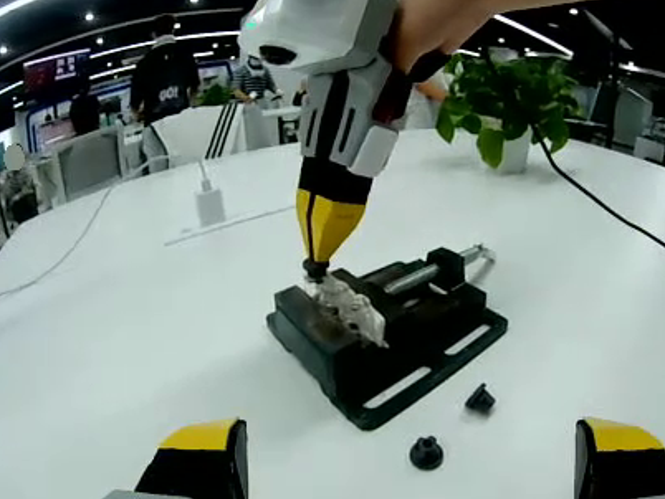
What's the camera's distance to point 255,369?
Approximately 23.8 cm
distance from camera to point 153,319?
Approximately 30.0 cm
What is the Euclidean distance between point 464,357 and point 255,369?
Approximately 14.9 cm
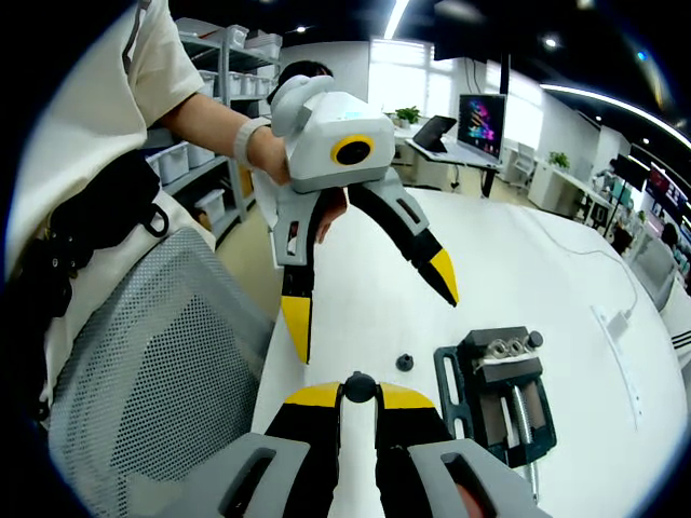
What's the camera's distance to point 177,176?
Approximately 107.2 cm
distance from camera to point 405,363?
Approximately 21.6 cm
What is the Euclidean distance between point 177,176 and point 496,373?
Approximately 176.5 cm
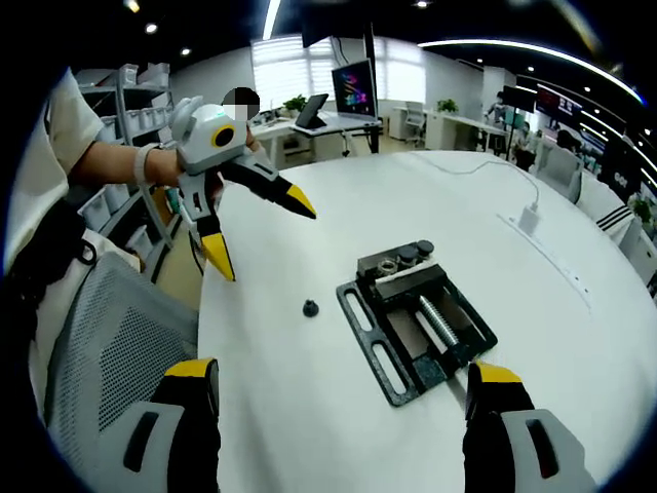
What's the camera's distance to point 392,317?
Approximately 19.9 cm
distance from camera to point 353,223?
Approximately 36.5 cm
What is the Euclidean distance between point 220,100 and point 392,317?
Approximately 468.2 cm
